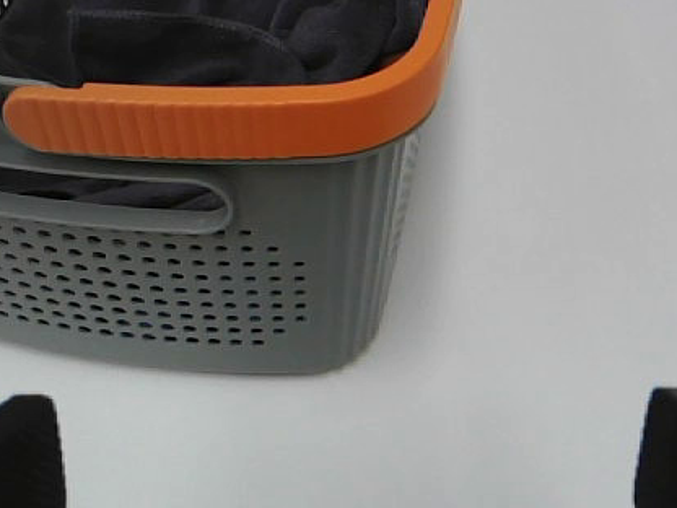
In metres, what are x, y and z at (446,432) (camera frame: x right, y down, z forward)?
(0.053, 0.086, 0.391)

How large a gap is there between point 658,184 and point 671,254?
58 mm

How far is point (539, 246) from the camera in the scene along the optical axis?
468 millimetres

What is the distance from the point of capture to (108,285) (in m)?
0.35

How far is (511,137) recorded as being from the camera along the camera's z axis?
528mm

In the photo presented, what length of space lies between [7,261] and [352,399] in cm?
17.2

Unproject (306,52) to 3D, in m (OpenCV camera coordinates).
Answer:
(-0.018, -0.116, 0.461)

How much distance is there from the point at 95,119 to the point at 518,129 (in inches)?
13.44

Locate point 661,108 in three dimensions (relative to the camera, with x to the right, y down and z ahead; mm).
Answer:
(221, -100, 548)

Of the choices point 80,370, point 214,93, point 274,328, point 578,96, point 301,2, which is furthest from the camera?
point 578,96

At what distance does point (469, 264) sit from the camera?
0.46m

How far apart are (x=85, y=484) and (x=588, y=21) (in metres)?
0.48

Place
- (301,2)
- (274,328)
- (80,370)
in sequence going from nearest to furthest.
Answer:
(274,328) < (80,370) < (301,2)

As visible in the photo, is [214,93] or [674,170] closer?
[214,93]

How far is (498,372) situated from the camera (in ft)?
1.35

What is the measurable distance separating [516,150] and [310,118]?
0.29 meters

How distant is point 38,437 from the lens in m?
0.11

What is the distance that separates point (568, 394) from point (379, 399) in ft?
0.31

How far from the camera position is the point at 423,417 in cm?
39.5

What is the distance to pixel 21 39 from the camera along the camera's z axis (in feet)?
1.50

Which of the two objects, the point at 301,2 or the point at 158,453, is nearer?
the point at 158,453

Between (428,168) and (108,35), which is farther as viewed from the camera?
(428,168)

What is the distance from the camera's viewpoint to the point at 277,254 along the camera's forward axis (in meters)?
0.32
